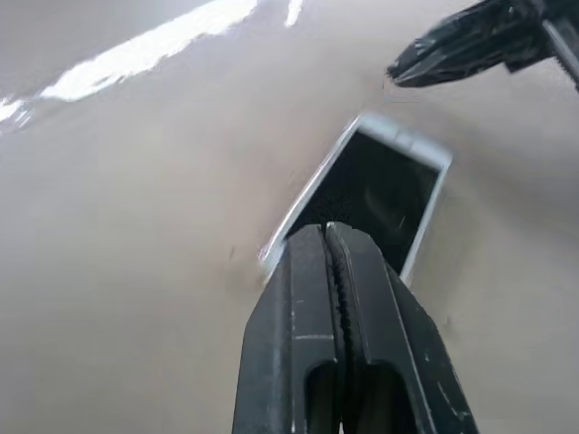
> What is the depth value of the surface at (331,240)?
About 8.3cm.
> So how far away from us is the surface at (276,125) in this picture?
About 20.8cm.
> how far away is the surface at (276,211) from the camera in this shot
About 17.4cm.
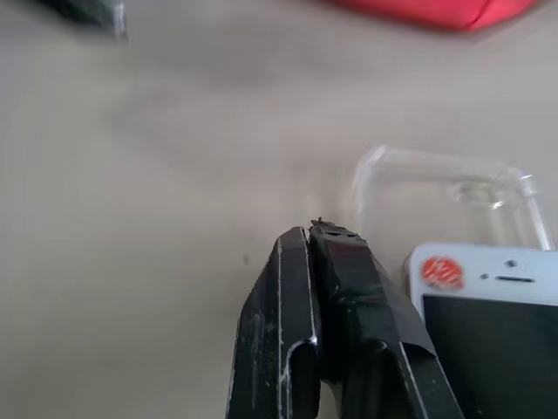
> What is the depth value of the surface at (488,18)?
About 16.6cm.
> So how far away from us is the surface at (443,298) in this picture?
About 9.2cm.
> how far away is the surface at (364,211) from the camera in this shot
About 11.5cm.
